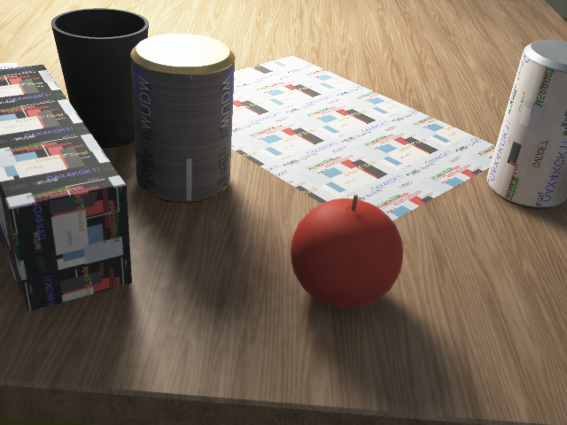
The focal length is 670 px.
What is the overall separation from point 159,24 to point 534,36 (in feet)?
1.693

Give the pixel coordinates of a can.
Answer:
[182,116]

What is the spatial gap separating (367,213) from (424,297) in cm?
8.0

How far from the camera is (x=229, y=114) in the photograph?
1.617 ft

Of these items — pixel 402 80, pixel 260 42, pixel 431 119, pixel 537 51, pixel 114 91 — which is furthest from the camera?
pixel 260 42

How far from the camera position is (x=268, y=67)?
0.755 m

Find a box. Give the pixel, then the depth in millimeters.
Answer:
(57,196), 370 millimeters

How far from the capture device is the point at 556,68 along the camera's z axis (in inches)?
18.89

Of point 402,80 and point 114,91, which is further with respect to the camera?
point 402,80

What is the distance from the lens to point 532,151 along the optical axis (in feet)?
1.691

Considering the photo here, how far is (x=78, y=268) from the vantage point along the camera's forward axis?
399 millimetres

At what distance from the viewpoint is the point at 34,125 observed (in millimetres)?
437

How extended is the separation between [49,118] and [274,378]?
231mm

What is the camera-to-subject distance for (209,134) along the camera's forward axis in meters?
0.481

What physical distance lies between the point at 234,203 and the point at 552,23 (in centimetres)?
70.6

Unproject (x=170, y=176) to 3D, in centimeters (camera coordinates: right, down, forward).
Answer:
(-8.3, -2.7, 49.2)

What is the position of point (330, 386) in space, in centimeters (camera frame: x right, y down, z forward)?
(2.6, 9.6, 36.9)

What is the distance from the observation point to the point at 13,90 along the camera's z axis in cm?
47.8

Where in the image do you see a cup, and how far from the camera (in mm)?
(100, 68), 523 mm

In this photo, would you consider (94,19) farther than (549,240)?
Yes
